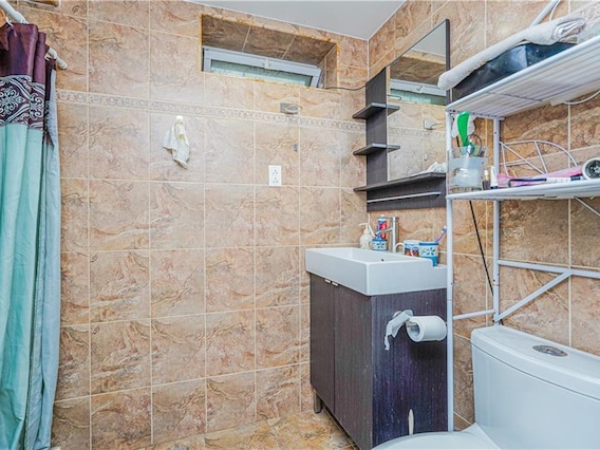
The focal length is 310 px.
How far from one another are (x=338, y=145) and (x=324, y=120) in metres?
0.17

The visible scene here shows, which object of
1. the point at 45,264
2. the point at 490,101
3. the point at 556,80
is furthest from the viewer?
the point at 45,264

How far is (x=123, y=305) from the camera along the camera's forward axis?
60.4 inches

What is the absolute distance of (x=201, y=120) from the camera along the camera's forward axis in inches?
65.4

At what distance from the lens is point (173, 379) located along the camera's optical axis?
5.27 ft

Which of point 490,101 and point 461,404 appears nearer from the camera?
point 490,101

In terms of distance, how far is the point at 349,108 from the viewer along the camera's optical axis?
6.51ft

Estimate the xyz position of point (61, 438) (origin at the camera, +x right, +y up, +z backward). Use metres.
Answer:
(-1.13, -1.01, -1.45)

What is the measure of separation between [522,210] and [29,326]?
76.4 inches

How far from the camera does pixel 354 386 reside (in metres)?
1.36

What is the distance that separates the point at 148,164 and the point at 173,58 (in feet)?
1.90

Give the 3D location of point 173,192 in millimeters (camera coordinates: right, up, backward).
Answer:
(-664, 170, -1614)

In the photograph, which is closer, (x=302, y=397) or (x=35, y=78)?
(x=35, y=78)

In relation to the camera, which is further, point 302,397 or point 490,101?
point 302,397

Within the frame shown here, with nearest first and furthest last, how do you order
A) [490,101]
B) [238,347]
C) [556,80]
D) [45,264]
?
[556,80] → [490,101] → [45,264] → [238,347]

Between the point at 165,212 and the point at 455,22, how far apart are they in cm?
164

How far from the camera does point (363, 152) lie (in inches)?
76.1

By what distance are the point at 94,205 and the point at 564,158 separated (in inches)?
75.1

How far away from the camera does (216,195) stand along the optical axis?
66.4 inches

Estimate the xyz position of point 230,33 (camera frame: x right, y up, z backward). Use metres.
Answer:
(-0.41, 1.13, -1.82)

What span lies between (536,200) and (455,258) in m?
0.40

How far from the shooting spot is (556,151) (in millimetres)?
1032

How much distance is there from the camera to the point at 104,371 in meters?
1.51
